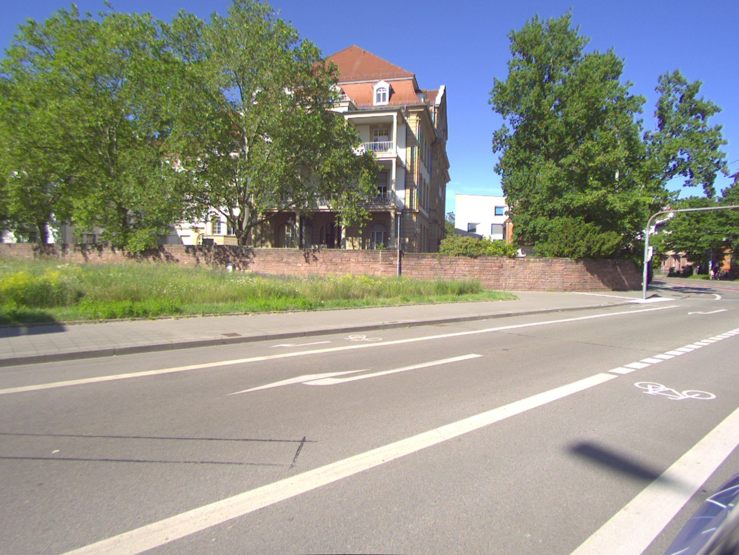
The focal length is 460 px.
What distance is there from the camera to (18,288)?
1069 centimetres

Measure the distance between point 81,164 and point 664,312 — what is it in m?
40.3

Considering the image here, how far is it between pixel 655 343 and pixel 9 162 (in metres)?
36.8

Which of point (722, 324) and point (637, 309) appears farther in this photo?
point (637, 309)

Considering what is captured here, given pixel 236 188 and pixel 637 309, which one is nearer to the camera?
pixel 637 309

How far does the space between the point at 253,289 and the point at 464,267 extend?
1845cm

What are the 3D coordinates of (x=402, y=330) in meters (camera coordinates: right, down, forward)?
(0.82, 1.29, 11.73)

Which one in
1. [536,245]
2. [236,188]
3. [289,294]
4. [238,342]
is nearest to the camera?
[238,342]

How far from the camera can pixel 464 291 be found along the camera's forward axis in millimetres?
22361

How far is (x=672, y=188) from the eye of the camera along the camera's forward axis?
109 feet

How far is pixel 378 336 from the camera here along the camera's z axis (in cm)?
1058

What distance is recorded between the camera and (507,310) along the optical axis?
16.6 meters

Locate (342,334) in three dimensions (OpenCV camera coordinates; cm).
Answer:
(-65, 129, 1079)

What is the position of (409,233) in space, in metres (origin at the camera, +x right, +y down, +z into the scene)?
(3.71, -3.91, 42.36)

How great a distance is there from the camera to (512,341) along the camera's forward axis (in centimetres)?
1026

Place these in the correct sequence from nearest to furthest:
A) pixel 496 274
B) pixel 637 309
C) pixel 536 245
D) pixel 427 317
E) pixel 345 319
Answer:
pixel 345 319, pixel 427 317, pixel 637 309, pixel 496 274, pixel 536 245

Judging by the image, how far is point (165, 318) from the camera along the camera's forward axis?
1110 centimetres

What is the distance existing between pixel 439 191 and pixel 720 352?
1939 inches

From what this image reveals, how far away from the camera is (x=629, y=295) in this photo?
2938 cm

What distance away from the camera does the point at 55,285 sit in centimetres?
1136

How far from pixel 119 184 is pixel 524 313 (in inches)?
1187

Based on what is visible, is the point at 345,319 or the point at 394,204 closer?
the point at 345,319

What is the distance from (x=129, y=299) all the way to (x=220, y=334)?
3.37 m
